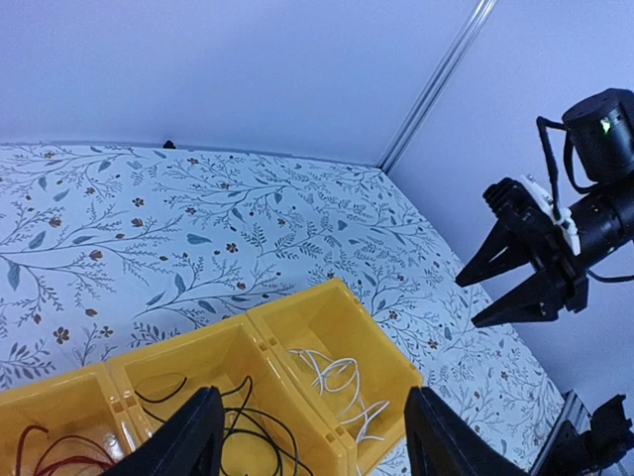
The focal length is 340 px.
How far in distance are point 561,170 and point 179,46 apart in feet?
2.40

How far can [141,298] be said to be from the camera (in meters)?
0.32

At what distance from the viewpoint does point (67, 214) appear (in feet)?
1.10

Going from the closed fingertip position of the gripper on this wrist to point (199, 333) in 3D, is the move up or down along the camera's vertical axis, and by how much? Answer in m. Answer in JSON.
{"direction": "down", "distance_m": 0.024}

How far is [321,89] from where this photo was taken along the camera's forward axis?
0.63m

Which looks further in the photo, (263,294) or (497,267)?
(263,294)

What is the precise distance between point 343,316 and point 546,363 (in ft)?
1.84

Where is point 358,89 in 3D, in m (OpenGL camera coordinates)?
(0.094, 0.304, -0.671)

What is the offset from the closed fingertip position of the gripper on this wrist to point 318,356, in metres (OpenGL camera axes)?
(0.005, -0.085, -0.264)

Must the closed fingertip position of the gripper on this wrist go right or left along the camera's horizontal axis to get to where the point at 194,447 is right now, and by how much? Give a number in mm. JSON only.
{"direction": "left", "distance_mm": 30}

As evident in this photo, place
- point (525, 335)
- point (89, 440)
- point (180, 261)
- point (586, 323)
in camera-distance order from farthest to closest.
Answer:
1. point (525, 335)
2. point (586, 323)
3. point (180, 261)
4. point (89, 440)

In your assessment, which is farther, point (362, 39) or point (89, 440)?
point (362, 39)

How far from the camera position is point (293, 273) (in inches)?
17.45

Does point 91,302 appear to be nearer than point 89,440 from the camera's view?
No

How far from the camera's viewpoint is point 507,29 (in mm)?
594

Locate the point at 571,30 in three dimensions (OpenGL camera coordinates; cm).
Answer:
(54.2, 42.7, -47.8)

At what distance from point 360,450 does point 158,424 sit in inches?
6.91

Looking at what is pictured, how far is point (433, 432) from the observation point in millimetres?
71

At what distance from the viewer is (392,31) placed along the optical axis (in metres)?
0.59

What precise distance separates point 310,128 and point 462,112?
0.37 metres

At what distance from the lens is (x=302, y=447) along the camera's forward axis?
23.4cm

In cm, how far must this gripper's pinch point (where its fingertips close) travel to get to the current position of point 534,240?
18.9

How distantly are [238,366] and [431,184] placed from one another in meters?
0.68

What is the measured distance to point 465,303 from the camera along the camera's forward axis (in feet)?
1.87

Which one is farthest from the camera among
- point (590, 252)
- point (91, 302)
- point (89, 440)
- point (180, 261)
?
point (180, 261)

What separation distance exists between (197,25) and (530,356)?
82.6cm

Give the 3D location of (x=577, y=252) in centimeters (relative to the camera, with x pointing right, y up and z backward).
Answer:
(20.5, -1.5, -20.8)
